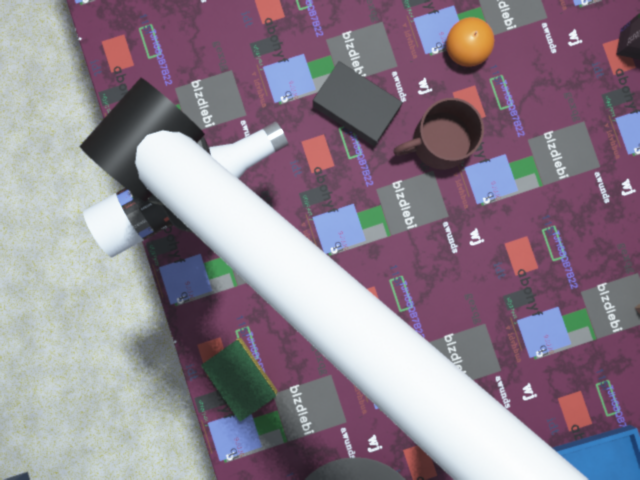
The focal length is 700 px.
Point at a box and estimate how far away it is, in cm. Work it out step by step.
Pixel: (356, 103)
Edges: (324, 82), (388, 124)
Size in the image = sqrt((388 - 324)^2 + (124 - 82)^2) = 77 px
Physical size ≈ 10.8 cm
Distance from the camera = focal length * physical size / size in the image = 700 * 10.8 / 77 = 98.2 cm
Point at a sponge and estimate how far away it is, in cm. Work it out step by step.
Pixel: (240, 379)
Edges: (220, 351), (259, 407)
Size in the image = sqrt((259 - 220)^2 + (407 - 351)^2) = 68 px
Physical size ≈ 9.4 cm
Distance from the camera = focal length * physical size / size in the image = 700 * 9.4 / 68 = 96.8 cm
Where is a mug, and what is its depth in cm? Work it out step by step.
Pixel: (446, 134)
Edges: (424, 162), (472, 105)
Size in the image = sqrt((472 - 424)^2 + (162 - 105)^2) = 75 px
Physical size ≈ 10.0 cm
Distance from the camera = focal length * physical size / size in the image = 700 * 10.0 / 75 = 93.3 cm
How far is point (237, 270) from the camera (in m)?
0.420
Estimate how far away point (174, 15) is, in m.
1.022
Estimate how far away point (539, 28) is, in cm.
102.1
